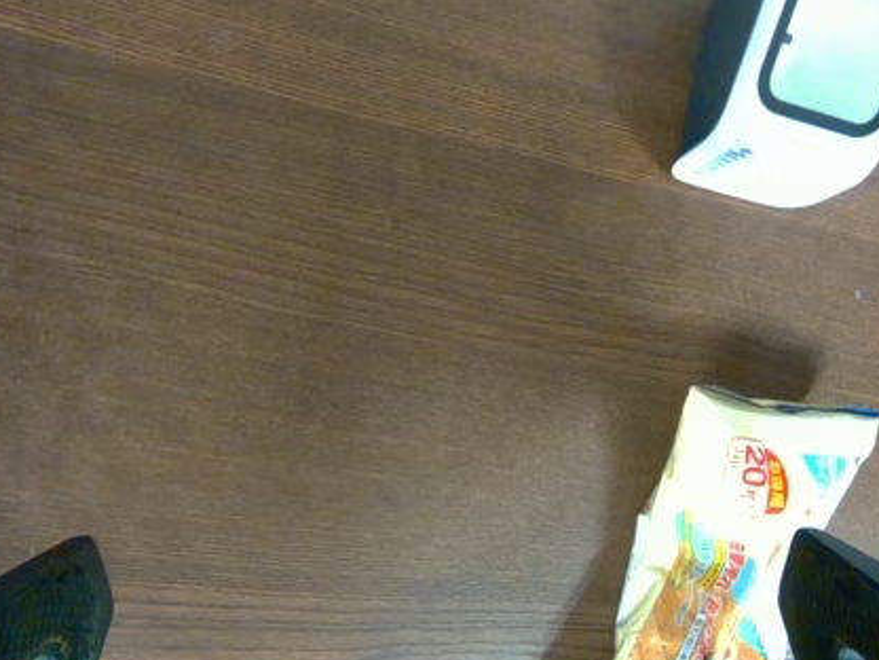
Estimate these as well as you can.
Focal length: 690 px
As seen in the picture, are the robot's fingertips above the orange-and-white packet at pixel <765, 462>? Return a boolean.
False.
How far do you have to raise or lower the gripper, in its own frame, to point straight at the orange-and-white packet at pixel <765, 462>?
0.147 m down.
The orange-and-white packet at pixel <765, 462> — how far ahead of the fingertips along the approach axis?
0.220 m forward.
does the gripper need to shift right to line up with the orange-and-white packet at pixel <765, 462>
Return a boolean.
true
